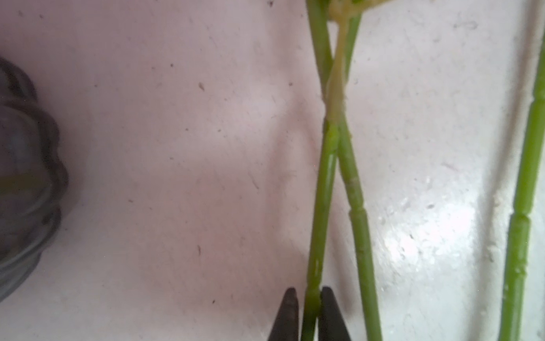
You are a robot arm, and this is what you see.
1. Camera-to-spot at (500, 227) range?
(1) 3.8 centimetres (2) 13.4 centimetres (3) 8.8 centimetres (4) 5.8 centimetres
3
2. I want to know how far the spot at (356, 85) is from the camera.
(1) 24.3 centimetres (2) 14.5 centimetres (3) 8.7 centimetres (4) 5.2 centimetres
3
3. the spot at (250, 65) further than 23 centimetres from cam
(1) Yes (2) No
2
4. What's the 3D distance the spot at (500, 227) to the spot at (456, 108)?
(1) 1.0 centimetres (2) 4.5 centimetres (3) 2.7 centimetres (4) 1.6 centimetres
2
